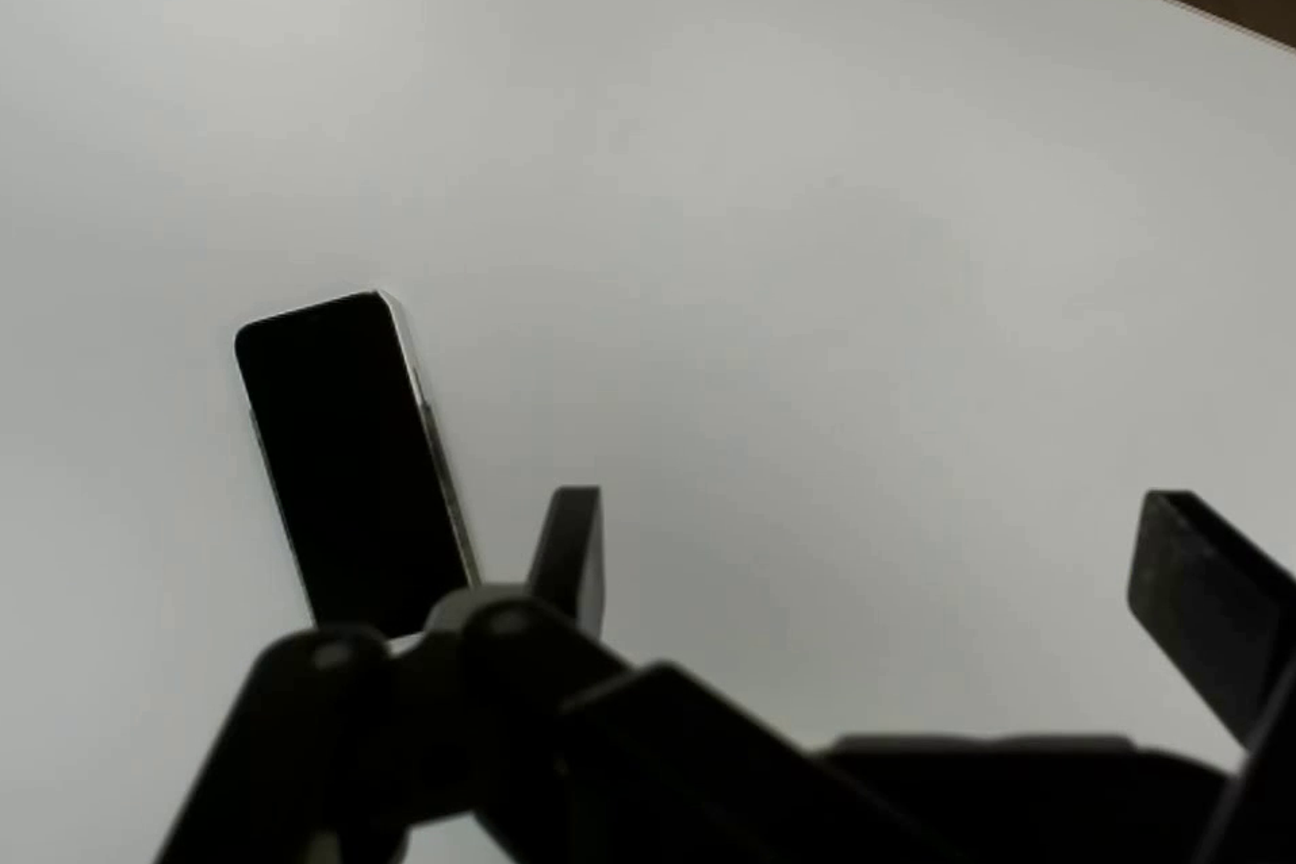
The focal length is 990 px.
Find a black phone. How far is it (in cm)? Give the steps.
Pixel: (342, 417)
Edge pixels: (274, 493), (440, 447)
Apparent size = √((440 - 274)² + (493 - 447)²) = 172 px
True size ≈ 7.5 cm
Distance from the camera = focal length × true size / apparent size = 990 × 7.5 / 172 = 43.2 cm
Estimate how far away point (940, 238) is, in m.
0.414
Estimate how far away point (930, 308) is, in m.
0.416
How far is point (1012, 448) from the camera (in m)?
0.418
